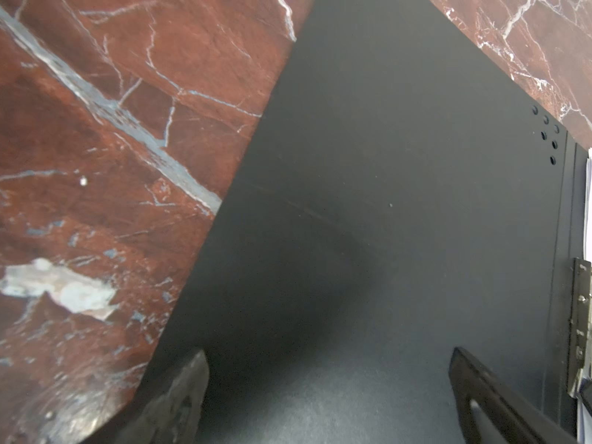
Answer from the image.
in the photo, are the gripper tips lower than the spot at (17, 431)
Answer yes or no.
no

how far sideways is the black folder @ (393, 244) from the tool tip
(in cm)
3.9 centimetres to the right

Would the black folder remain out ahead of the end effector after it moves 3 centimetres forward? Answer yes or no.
yes

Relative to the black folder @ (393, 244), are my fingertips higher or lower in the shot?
lower

